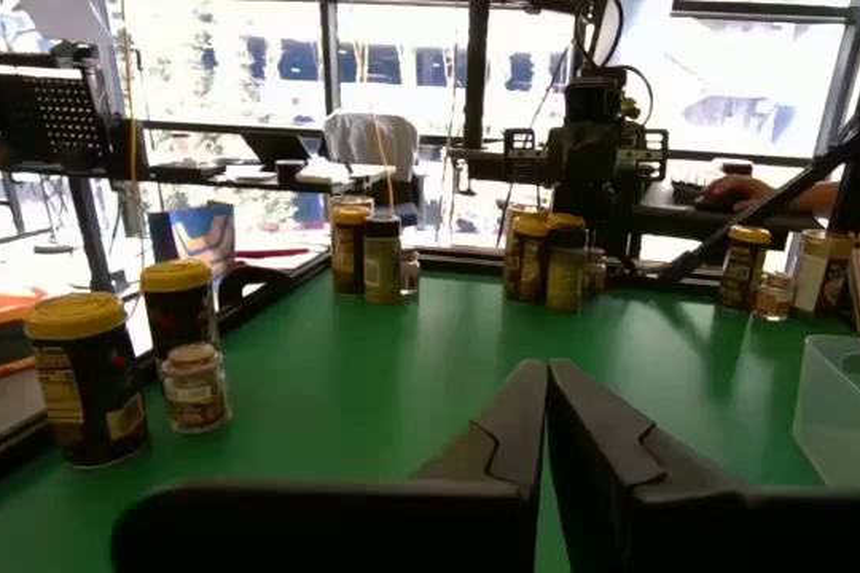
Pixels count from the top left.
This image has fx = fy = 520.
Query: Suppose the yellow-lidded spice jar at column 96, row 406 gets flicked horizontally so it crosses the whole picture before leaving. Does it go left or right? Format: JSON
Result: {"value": "right"}
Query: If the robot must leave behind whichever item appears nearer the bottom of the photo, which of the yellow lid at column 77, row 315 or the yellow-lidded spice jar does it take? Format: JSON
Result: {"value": "the yellow lid"}
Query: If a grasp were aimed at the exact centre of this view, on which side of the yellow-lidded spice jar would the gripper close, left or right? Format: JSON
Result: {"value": "right"}
